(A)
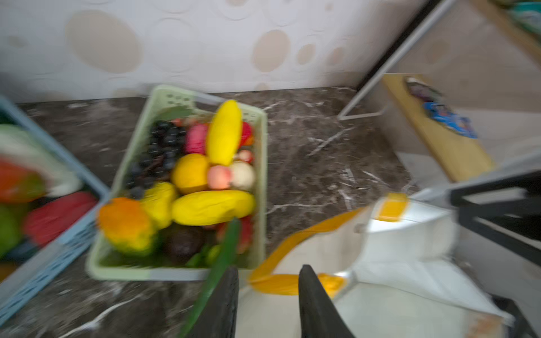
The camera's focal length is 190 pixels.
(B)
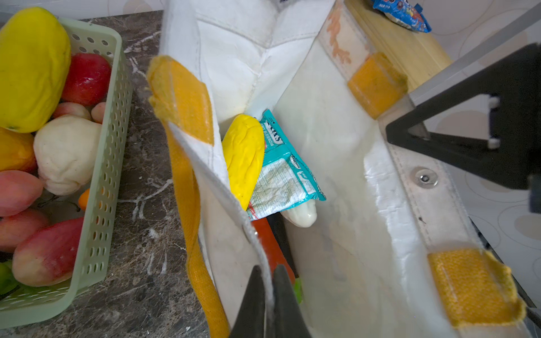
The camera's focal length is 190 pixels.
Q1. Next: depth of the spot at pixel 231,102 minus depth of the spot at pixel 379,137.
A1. approximately 3.3 cm

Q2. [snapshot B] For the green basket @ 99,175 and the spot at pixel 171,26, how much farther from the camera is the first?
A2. approximately 9.0 cm

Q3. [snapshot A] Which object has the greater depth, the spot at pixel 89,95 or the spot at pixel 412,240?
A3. the spot at pixel 89,95

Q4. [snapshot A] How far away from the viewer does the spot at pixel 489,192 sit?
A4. approximately 20.5 cm

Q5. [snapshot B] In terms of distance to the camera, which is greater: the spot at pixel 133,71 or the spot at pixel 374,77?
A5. the spot at pixel 133,71

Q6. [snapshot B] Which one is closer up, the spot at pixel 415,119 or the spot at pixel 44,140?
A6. the spot at pixel 415,119

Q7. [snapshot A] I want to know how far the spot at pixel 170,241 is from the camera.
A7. approximately 27.4 cm

